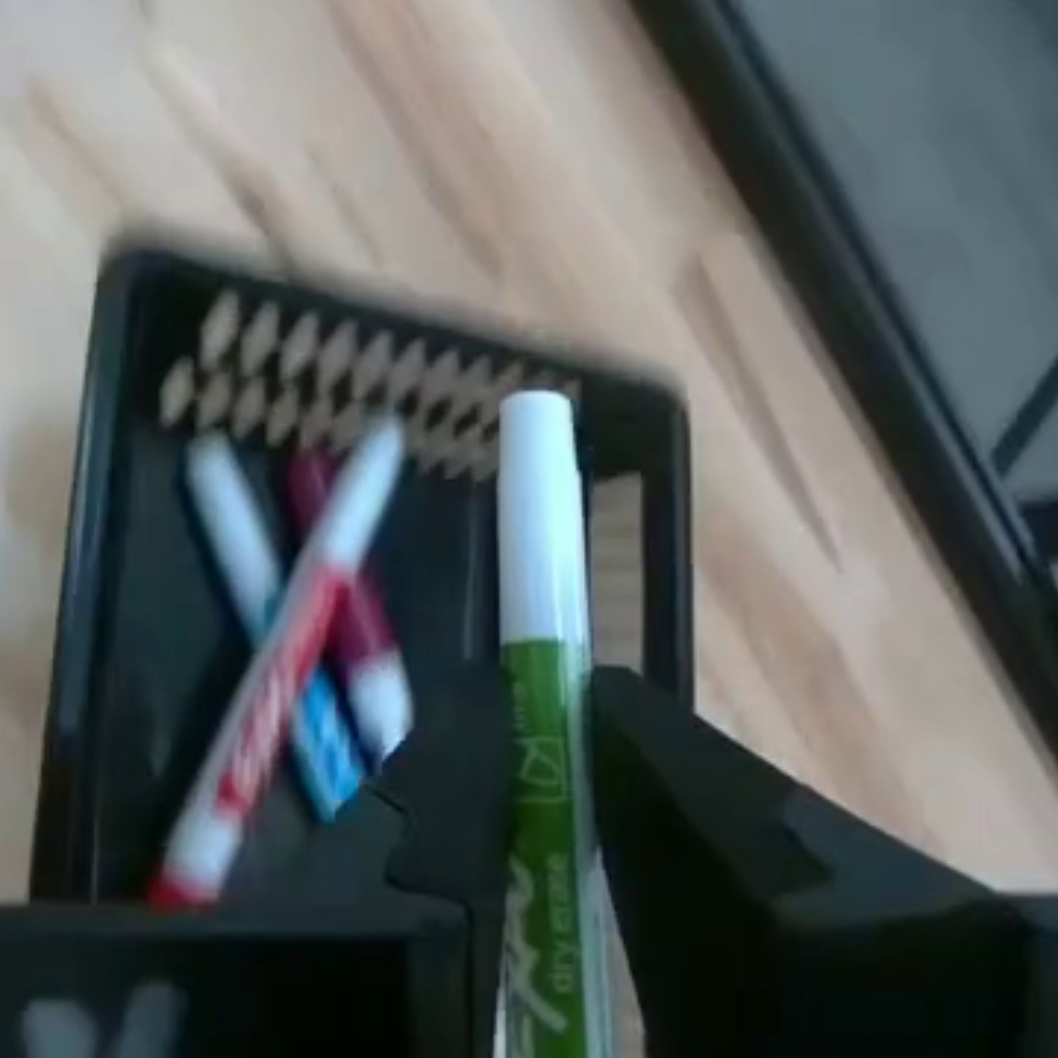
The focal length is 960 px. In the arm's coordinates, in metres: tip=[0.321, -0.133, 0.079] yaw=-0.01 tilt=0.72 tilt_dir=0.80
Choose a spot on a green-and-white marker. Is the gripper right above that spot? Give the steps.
Green-and-white marker: at (533, 633)
Where the gripper would land: (317, 685)
Gap right in the image ~ -0.006 m (as if seen from straight overhead; perspective puts the point's pixel right of the landing spot)
Gap up in the image ~ 0.007 m
Image right, in the arm's axes = (cos(yaw), sin(yaw)) = (cos(-0.01), sin(-0.01)) = (1.000, -0.010)
Image up, in the arm's axes = (-sin(yaw), cos(yaw)) = (0.010, 1.000)
Move = gap right * image right + gap up * image up = -0.006 * (1.000, -0.010) + 0.007 * (0.010, 1.000) = (-0.006, 0.007) m
Target = tip + move = (0.321, -0.133) + (-0.006, 0.007) = (0.315, -0.126) m
Length of the move = sqrt((-0.006)**2 + 0.007**2) = 0.009 m
Lined up (within 0.02 m)? 0.009 < 0.02, so yes
